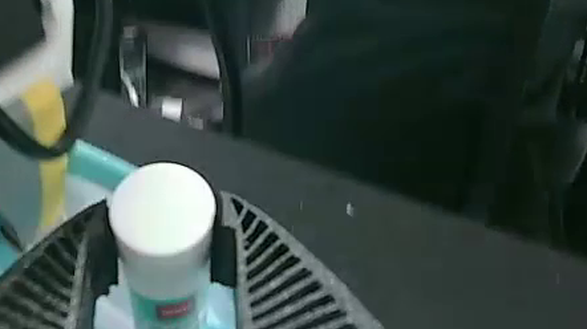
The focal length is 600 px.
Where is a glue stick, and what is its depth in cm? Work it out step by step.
Position in the image: (162, 208)
Edge pixels: (119, 254), (207, 262)
Span in pixels = sqrt((207 - 119)**2 + (262 - 254)**2) = 88 px
Actual span ~ 1.9 cm
Depth = focal length * actual span / span in pixels = 600 * 1.9 / 88 = 13.0 cm
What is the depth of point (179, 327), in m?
0.15
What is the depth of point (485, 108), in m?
0.64
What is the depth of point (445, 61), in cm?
64.4
